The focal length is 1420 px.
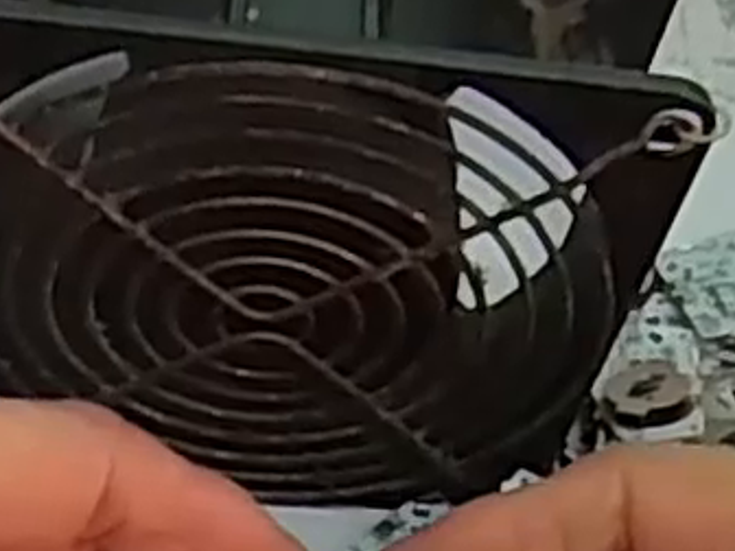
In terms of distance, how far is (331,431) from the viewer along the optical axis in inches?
10.34

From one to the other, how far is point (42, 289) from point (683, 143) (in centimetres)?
10.3

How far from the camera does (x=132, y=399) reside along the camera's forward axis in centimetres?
25.4

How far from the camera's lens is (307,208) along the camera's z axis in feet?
0.709

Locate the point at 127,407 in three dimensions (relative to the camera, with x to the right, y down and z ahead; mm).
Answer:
(-44, 24, 256)

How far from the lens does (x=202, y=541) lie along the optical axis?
202mm

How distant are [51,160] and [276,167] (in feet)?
0.108

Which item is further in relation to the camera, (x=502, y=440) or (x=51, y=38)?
(x=502, y=440)

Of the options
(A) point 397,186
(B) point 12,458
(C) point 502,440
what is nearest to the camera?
(B) point 12,458

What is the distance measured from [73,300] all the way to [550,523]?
0.085 metres

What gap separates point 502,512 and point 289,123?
6.8cm

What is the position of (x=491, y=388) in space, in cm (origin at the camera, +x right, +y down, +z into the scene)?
(2.2, 2.0, 25.2)

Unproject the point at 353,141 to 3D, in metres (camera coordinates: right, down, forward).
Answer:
(-0.002, -0.019, 0.204)

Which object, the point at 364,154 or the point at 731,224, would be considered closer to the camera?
the point at 364,154

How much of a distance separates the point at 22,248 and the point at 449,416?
0.083 meters

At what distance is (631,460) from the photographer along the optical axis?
0.699 ft

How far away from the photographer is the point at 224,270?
228 mm

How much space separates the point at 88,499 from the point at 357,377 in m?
0.067

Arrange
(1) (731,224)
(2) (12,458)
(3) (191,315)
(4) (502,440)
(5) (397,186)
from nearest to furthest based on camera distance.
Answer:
(2) (12,458) → (5) (397,186) → (3) (191,315) → (4) (502,440) → (1) (731,224)

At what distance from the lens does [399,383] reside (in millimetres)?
251

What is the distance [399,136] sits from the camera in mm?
203

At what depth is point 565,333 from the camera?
24.0 cm

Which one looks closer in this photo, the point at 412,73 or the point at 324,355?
the point at 412,73
